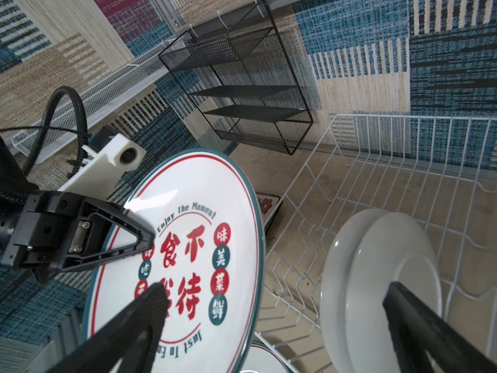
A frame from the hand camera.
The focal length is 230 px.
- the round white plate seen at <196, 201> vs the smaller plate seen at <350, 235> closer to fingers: The round white plate.
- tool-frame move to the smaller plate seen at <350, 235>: 3.6 inches right / 3.9 inches down / 5.7 inches forward.
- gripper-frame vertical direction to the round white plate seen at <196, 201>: Down.
